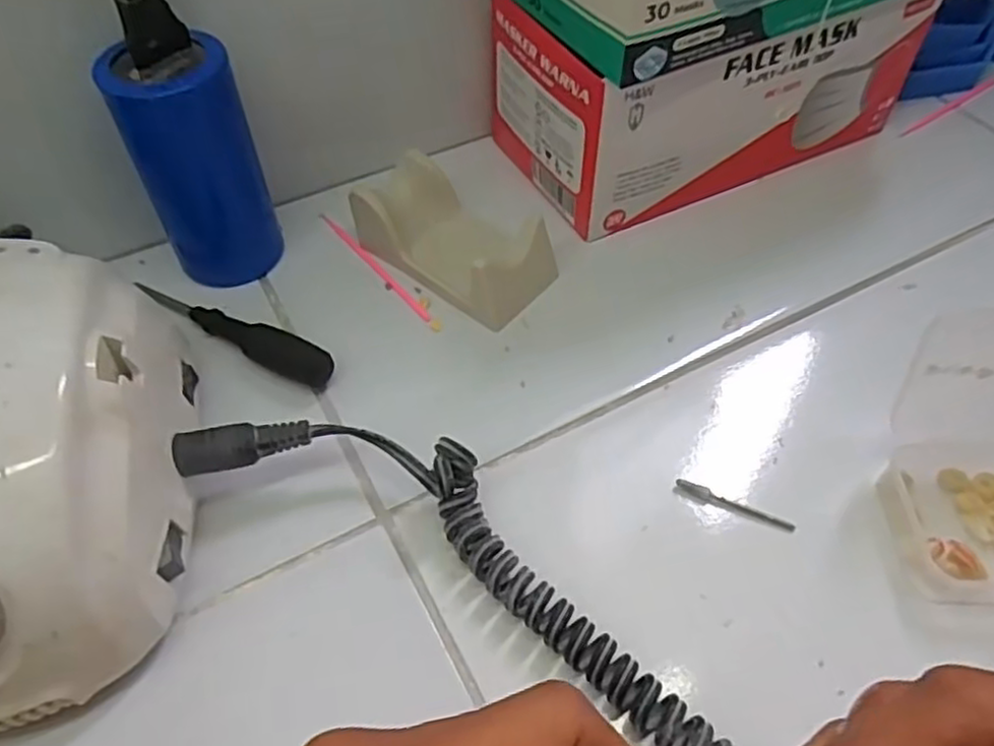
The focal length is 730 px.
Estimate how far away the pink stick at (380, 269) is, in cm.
35.5
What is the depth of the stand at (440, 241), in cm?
34.4
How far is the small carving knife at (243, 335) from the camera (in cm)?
32.4
